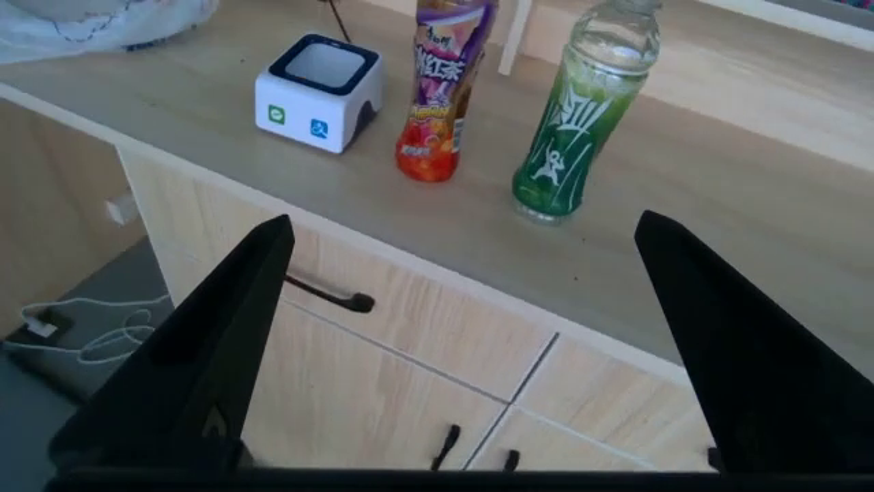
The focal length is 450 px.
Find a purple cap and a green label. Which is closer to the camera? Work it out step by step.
Purple cap: at (440, 90), depth ≈ 36.8 cm
Green label: at (578, 112), depth ≈ 33.4 cm
Comparison: 33.4 < 36.8
Closer to the camera: green label
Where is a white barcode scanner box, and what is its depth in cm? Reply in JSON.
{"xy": [317, 93], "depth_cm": 40.8}
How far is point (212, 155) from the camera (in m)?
0.431
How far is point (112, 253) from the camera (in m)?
1.403
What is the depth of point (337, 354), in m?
0.525
